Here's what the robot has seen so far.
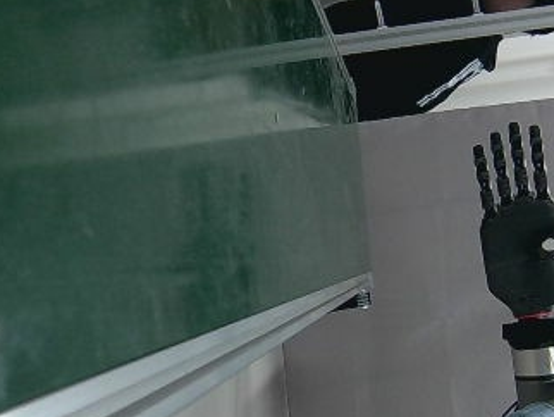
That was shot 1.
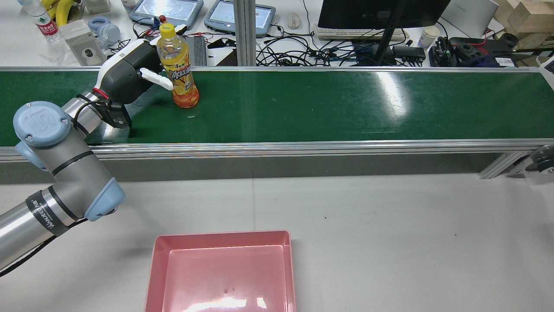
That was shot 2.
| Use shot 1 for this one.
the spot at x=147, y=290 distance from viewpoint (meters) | 0.210 |
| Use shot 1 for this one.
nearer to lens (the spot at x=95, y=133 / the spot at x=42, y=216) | spot at x=42, y=216 |
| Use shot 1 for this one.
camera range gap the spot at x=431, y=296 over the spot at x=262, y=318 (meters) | 1.048 |
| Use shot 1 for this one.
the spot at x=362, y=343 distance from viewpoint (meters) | 1.420 |
